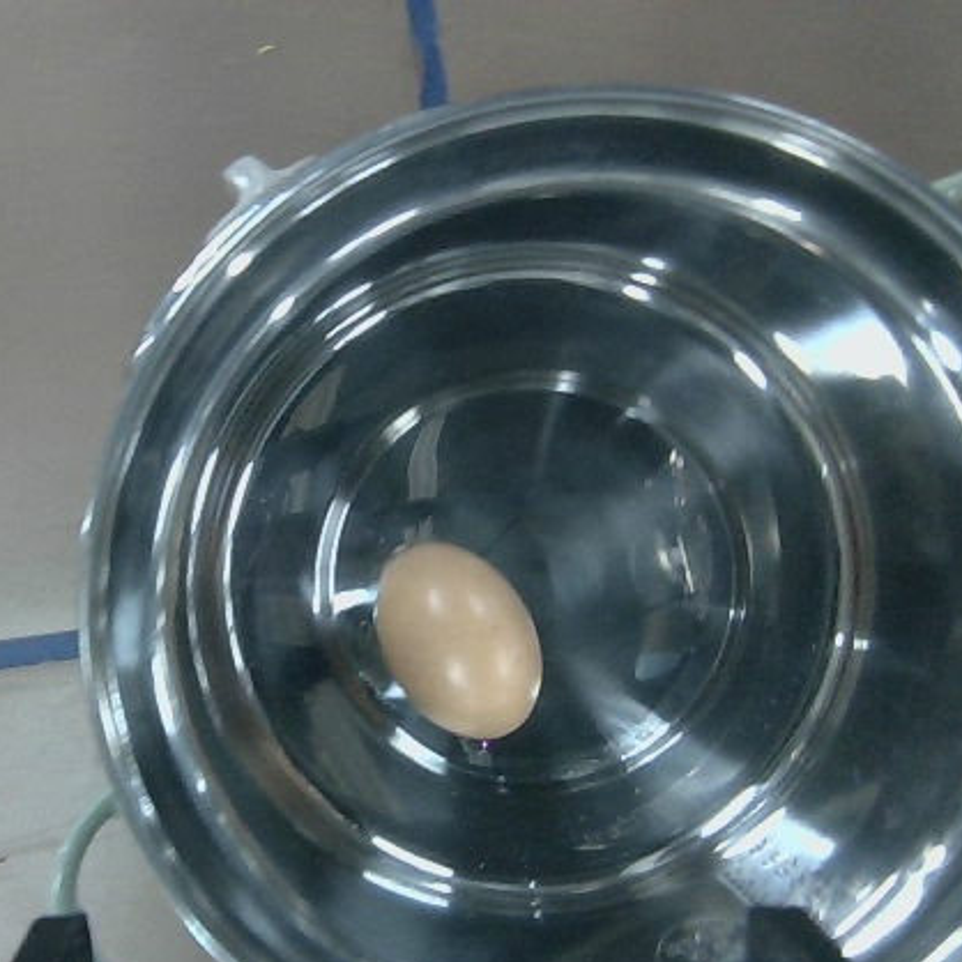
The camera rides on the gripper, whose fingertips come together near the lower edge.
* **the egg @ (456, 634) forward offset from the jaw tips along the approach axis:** 15.6 centimeters.
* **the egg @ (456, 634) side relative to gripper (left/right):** Right.
